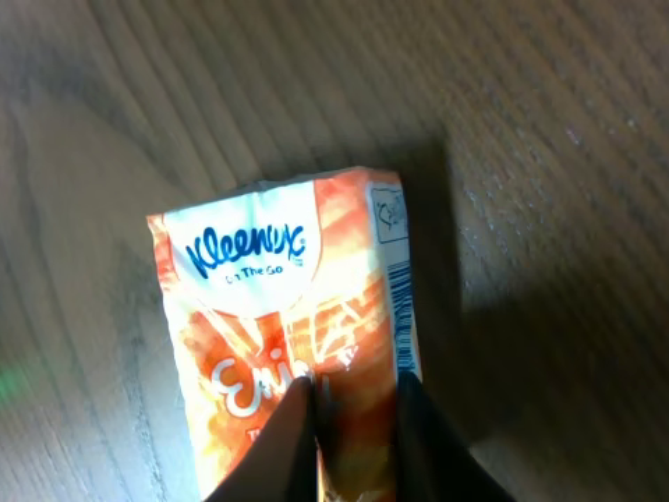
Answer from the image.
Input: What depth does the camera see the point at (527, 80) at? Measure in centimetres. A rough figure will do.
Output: About 9cm
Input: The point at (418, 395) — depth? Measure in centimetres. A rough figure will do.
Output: About 8cm
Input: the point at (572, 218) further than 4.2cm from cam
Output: Yes
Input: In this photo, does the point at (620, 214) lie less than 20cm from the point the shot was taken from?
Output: Yes
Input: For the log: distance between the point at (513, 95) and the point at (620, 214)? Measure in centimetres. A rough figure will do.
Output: About 3cm
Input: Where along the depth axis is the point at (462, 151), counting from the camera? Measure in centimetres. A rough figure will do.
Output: About 10cm
